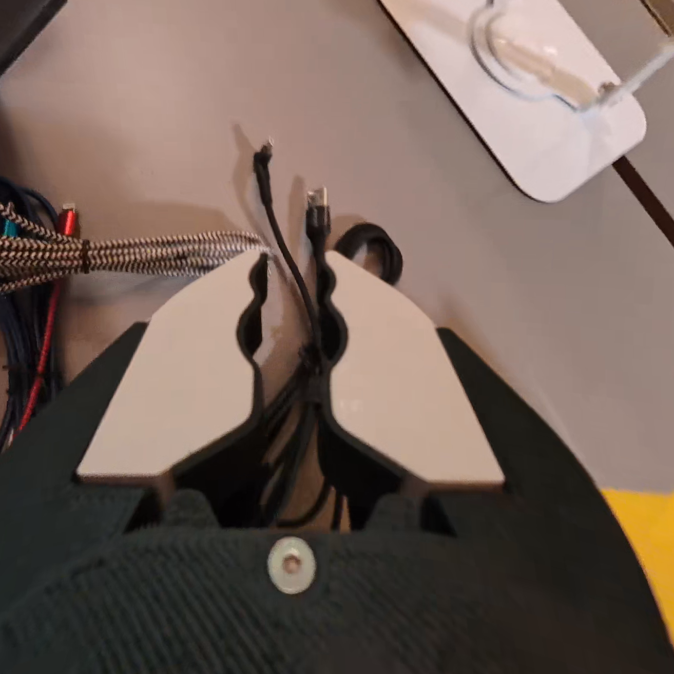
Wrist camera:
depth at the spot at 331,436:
7.6 cm
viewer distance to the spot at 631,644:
5.7 cm
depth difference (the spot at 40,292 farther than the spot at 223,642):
13.4 cm
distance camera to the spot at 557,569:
6.3 cm
